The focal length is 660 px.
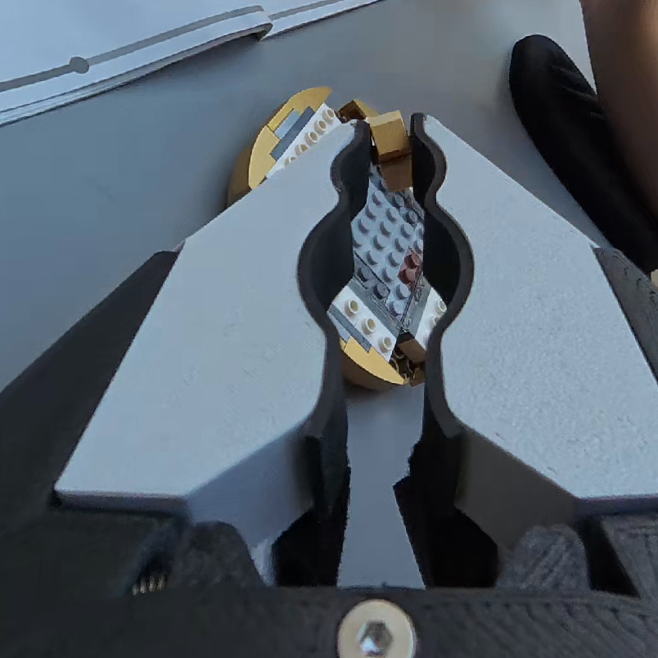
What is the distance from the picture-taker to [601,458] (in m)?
0.07

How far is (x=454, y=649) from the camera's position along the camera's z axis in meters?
0.06

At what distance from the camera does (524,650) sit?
0.180 feet

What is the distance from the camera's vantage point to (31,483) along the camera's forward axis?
7.4cm

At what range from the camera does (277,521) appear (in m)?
0.08

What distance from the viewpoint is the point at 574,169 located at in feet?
1.29

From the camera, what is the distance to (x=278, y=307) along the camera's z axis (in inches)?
3.49
